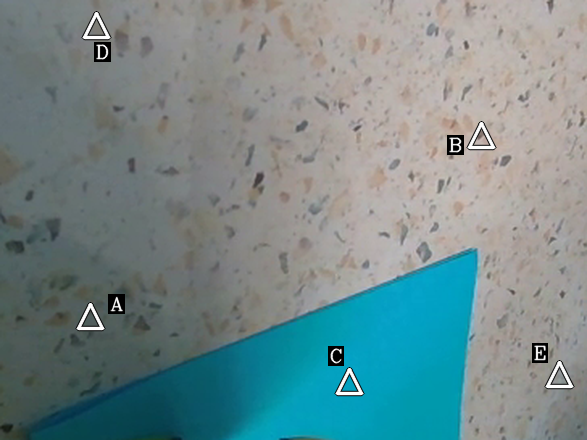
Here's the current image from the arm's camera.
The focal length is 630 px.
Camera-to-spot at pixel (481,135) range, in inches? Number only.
4.9
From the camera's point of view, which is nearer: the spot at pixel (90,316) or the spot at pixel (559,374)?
spot at pixel (90,316)
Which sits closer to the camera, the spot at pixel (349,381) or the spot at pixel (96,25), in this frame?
spot at pixel (96,25)
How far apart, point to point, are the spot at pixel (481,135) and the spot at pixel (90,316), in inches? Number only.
3.3
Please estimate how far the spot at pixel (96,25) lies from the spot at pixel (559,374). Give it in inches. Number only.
6.2
